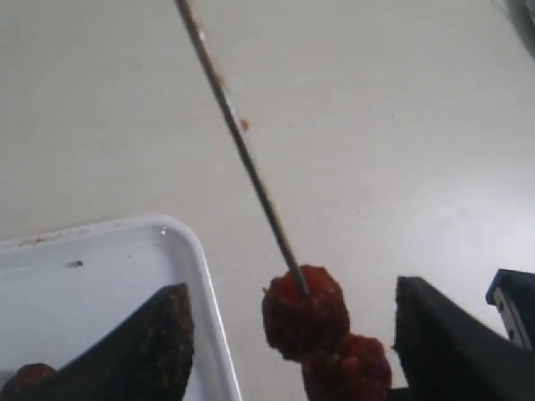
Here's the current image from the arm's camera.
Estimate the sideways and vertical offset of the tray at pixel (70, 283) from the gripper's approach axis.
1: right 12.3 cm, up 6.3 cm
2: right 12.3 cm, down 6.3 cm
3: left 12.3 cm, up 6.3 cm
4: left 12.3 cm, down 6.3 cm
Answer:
4
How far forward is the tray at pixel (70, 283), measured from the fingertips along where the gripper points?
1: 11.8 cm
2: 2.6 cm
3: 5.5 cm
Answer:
1
